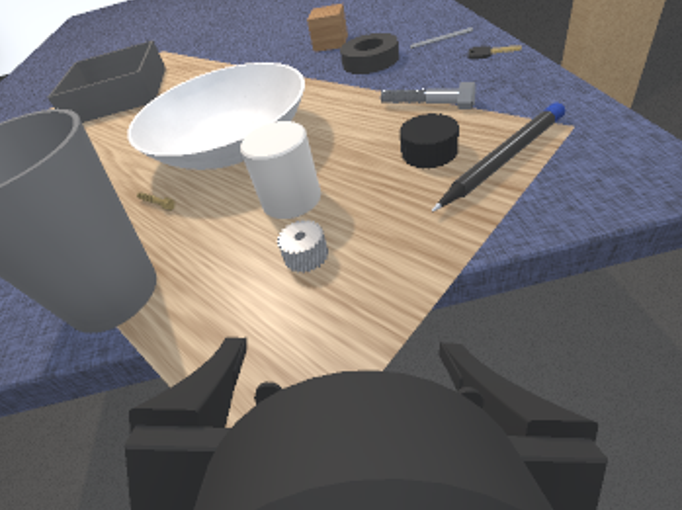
### Of the bolt at column 165, row 204 and pixel column 63, row 276, which one is farther from the camera? Answer in JSON.
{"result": "bolt at column 165, row 204"}

### What's the camera's distance to pixel column 479, row 77? Report lengths in centimeters. Answer in JSON.
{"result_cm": 39.3}

### I'd like the distance from the camera to the marker at column 501, row 155. Report lengths in centimeters. Answer in JSON.
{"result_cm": 29.0}

### The cup at column 38, row 217 closer than the cylinder at column 282, row 169? Answer in JSON.
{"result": true}

